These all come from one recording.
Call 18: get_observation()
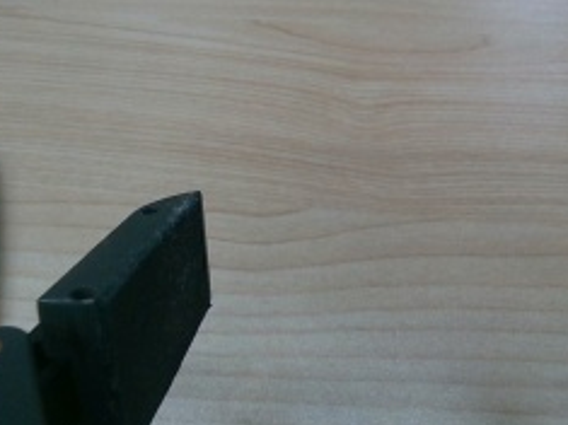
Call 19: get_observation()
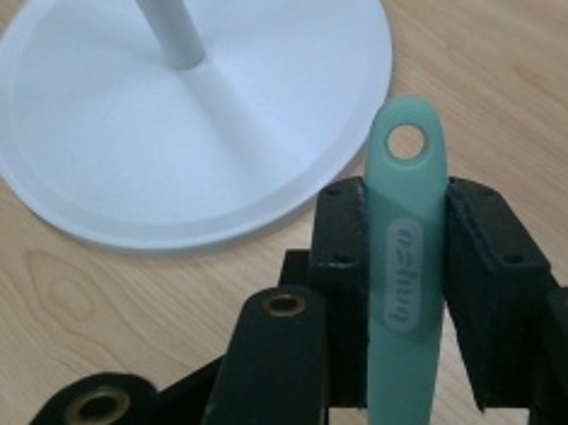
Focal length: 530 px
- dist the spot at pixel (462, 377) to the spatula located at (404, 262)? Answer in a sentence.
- In the real scene, the spot at pixel (462, 377) and the spatula located at (404, 262) are separated by 12.7 centimeters, point to point.
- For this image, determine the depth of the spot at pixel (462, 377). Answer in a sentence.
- As far as I can tell, the spot at pixel (462, 377) is 20.6 centimeters from the camera.
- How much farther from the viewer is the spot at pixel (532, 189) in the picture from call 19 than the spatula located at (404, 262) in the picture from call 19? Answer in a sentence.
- Depth-wise, the spot at pixel (532, 189) in the picture from call 19 exceeds the spatula located at (404, 262) in the picture from call 19 by 12.8 centimeters.
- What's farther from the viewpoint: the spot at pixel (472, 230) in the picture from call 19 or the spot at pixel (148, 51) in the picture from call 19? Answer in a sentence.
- When the spot at pixel (472, 230) in the picture from call 19 and the spot at pixel (148, 51) in the picture from call 19 are compared by camera distance, the farther is the spot at pixel (148, 51) in the picture from call 19.
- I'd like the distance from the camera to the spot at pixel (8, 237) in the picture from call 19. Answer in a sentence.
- The depth of the spot at pixel (8, 237) in the picture from call 19 is 26.2 centimeters.
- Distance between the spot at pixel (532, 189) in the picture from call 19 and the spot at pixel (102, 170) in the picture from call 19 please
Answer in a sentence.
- As the crow flies, the spot at pixel (532, 189) in the picture from call 19 to the spot at pixel (102, 170) in the picture from call 19 is 20.1 centimeters.
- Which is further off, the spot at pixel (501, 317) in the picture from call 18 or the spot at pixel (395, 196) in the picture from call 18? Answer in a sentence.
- When the spot at pixel (501, 317) in the picture from call 18 and the spot at pixel (395, 196) in the picture from call 18 are compared by camera distance, the farther is the spot at pixel (395, 196) in the picture from call 18.
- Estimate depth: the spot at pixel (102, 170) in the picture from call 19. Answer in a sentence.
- Along the camera's viewing axis, the spot at pixel (102, 170) in the picture from call 19 is 25.7 centimeters out.
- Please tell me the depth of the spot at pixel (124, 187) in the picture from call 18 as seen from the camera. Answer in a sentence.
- As far as I can tell, the spot at pixel (124, 187) in the picture from call 18 is 17.1 centimeters from the camera.
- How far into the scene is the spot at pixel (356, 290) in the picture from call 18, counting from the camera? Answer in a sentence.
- The distance from the camera to the spot at pixel (356, 290) in the picture from call 18 is 14.3 centimeters.
